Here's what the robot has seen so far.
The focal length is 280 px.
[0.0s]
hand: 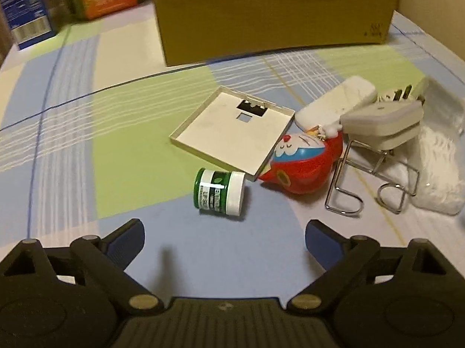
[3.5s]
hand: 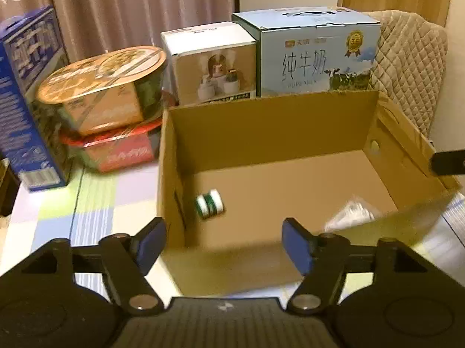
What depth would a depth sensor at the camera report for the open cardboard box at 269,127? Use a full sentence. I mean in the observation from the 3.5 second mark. Relative to the camera, the open cardboard box at 269,127 sits at a depth of 16.0 in.
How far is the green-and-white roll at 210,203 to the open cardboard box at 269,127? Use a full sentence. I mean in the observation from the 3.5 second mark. Going straight from the green-and-white roll at 210,203 to the open cardboard box at 269,127 covers 5.5 in.
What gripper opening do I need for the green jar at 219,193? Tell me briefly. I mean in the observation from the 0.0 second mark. The green jar at 219,193 has a width of 1.4 in.
